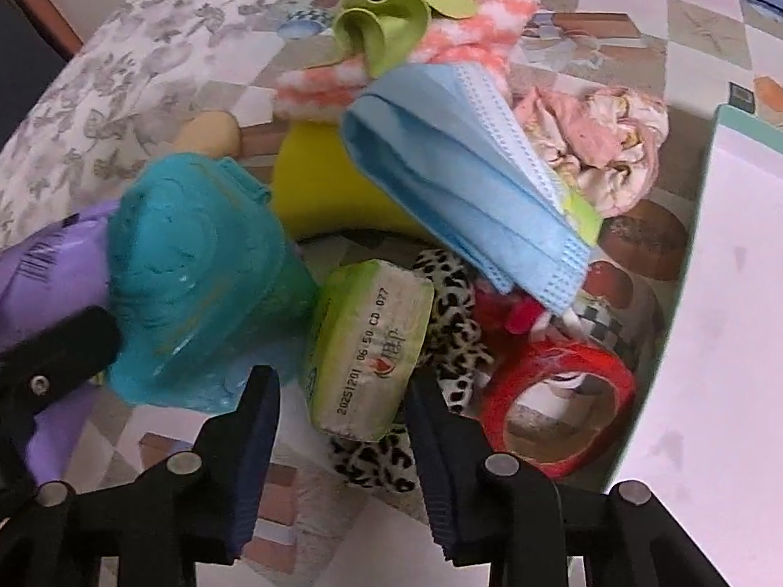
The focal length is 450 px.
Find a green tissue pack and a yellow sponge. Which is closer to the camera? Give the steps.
Green tissue pack: pixel (370, 346), depth ≈ 11.7 cm
Yellow sponge: pixel (322, 182), depth ≈ 21.0 cm
Depths: 11.7 < 21.0
Closer: green tissue pack
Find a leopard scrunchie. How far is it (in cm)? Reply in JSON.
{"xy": [448, 322], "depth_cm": 14.5}
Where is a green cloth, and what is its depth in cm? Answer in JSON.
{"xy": [388, 20], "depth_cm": 17.1}
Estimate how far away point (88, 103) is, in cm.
40.1
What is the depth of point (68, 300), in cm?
12.1
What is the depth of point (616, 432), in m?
0.135
